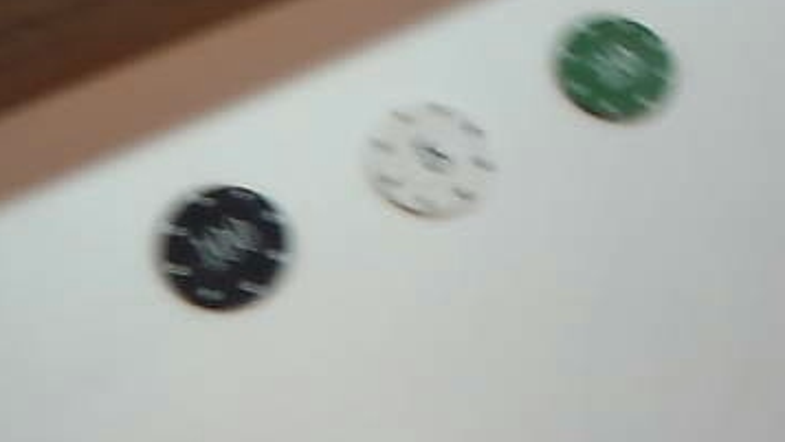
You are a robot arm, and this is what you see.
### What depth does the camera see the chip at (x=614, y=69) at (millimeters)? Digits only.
327

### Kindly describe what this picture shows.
The picture is a blurry view of a black, a white and a green round chip lying apart on a whitish surface, with a brown area across the upper left corner.

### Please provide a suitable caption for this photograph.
Three poker-style chips rest in a diagonal row on a pale surface.

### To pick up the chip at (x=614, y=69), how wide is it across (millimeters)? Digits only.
40

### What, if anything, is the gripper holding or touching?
No gripper is visible in the photograph, and nothing is seen being held or touched.

